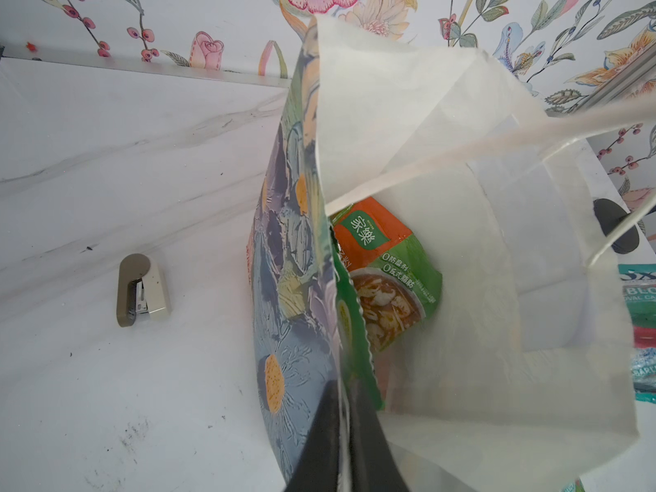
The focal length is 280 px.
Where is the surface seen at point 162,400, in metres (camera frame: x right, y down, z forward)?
(-0.159, 0.140, 0.282)

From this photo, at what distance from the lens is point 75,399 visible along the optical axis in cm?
26.9

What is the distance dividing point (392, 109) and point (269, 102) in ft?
1.168

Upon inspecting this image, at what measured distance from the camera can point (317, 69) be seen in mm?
101

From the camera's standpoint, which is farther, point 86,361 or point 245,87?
point 245,87

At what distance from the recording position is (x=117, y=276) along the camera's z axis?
312 mm

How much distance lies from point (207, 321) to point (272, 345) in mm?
183

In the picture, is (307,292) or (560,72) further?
(560,72)

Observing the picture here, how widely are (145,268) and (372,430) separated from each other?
0.994 ft

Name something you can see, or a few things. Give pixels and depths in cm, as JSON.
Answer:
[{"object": "stapler", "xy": [142, 290], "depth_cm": 29.3}, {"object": "bag", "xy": [382, 85], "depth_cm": 13.6}]

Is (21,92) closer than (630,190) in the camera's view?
Yes

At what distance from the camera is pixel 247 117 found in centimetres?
43.1

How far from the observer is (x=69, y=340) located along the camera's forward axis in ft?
0.932

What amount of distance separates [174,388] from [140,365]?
0.041m

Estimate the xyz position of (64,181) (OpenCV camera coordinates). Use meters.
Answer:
(-0.303, -0.071, 0.337)

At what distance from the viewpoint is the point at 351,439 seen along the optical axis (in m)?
0.075

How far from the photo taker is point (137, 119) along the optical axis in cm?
38.7

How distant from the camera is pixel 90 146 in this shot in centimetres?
35.9
